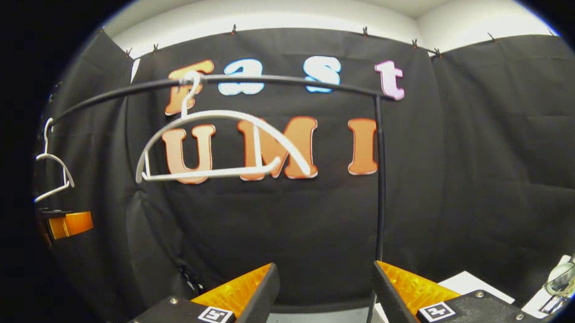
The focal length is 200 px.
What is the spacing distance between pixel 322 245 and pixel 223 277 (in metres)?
0.68

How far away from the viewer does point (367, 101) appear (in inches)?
37.55

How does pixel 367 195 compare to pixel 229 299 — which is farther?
pixel 367 195

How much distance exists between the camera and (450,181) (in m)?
0.91

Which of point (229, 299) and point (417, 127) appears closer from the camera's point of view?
point (229, 299)

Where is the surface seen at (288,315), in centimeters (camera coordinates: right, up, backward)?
(-6.0, -122.2, -98.7)

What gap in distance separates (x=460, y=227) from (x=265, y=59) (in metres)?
1.64

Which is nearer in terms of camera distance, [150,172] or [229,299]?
[229,299]

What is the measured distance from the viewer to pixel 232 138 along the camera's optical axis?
3.107ft

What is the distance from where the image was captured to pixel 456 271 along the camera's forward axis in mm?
786

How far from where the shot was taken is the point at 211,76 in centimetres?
31.8

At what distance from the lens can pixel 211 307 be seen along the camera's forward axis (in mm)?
65

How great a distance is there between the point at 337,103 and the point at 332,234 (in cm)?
78.5

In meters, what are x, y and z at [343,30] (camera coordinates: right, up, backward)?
(0.298, 0.962, -0.954)

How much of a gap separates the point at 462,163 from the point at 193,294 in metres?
2.05

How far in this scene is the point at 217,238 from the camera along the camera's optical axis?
97.3 cm

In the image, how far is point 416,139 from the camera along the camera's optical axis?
37.37 inches

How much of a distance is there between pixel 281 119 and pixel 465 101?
1.11 metres

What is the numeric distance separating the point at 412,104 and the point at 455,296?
3.906 feet

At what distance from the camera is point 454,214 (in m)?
0.87

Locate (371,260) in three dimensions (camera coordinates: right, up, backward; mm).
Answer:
(492, -685, -981)
